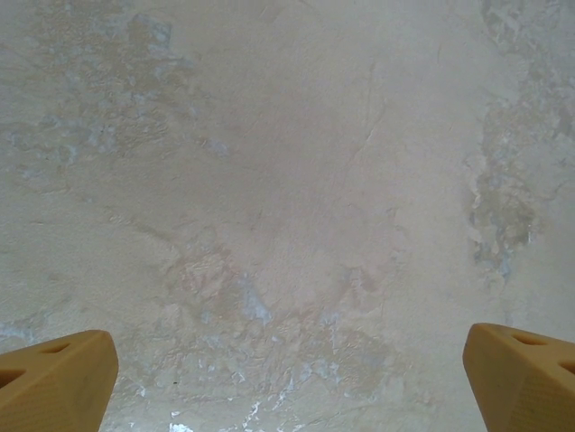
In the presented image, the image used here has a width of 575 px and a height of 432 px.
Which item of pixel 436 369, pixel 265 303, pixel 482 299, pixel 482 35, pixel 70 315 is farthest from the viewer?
pixel 482 35

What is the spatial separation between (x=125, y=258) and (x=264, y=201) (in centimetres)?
8.9

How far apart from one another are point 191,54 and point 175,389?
0.200 m

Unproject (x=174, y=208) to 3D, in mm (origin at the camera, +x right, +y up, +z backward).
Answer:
(-66, 5, -205)

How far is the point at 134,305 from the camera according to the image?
191 mm

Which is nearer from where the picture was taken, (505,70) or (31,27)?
(31,27)

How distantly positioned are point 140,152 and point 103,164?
2.1 cm

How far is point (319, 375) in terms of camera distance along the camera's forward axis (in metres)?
0.228

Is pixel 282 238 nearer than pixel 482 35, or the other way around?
pixel 282 238

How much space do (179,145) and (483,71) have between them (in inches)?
11.18

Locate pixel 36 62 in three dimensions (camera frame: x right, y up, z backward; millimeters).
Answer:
(-136, 83, -186)

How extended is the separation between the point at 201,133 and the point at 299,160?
0.067m

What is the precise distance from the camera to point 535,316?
31.0 centimetres

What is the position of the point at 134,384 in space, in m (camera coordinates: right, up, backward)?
(-0.082, -0.091, -0.187)

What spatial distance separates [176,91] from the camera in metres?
0.213

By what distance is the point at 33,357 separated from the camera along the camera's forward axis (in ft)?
0.247

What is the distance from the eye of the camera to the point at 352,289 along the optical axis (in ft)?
0.801

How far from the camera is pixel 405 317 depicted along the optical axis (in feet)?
0.847

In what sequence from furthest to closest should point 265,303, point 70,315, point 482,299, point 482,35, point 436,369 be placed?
1. point 482,35
2. point 482,299
3. point 436,369
4. point 265,303
5. point 70,315

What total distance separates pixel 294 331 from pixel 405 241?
0.108 meters

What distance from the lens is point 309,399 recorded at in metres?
0.223

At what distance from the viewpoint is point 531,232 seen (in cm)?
32.1
